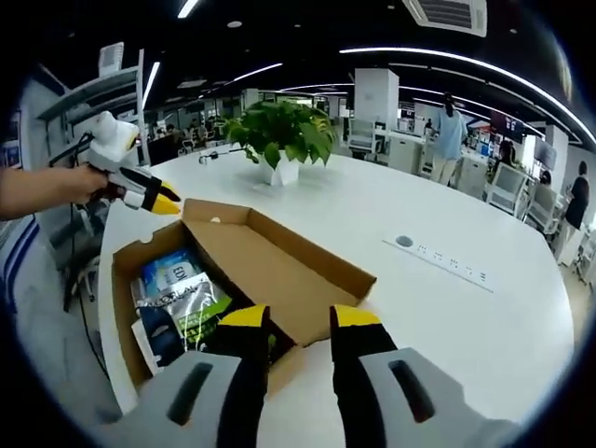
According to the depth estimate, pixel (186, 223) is 29.5 cm from the camera.
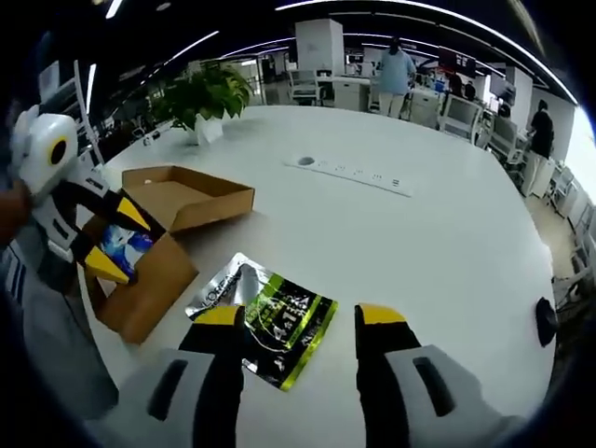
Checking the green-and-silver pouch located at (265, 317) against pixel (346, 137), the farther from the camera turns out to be pixel (346, 137).
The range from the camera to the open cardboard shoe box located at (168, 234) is 19.2 cm.
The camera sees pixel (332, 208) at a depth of 33.2 cm.
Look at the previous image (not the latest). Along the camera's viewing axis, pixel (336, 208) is 52.2 cm out.
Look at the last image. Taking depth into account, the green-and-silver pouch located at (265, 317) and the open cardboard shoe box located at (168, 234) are 15.0 cm apart.
